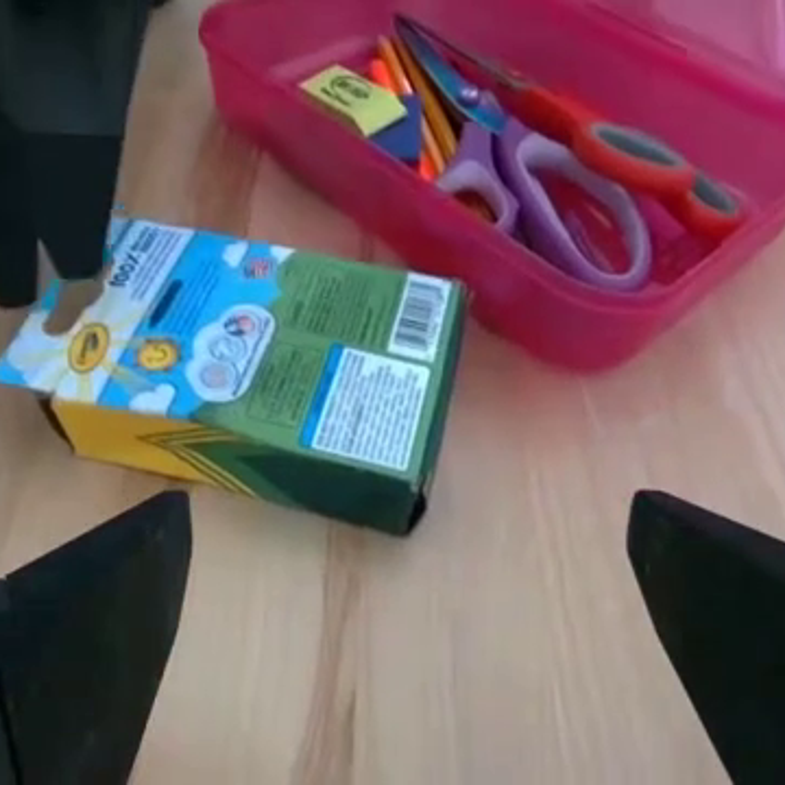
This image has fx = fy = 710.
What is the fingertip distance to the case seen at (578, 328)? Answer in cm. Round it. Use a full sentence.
The gap between the jaw tips and the case seen at (578, 328) is about 11cm.
